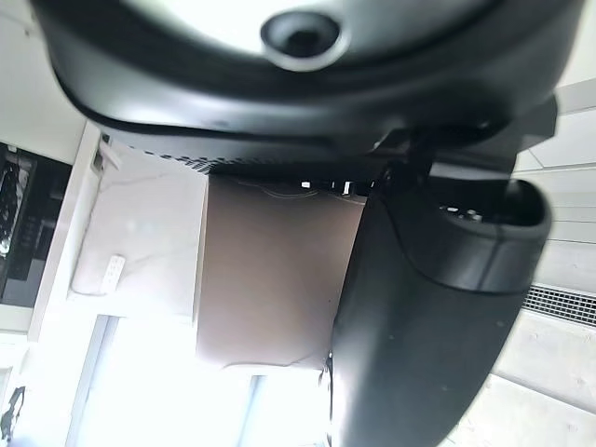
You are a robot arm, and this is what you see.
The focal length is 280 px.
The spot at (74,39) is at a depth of 5.0 centimeters.
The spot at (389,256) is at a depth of 6.3 centimeters.
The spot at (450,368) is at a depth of 6.5 centimeters.
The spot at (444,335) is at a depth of 6.3 centimeters.
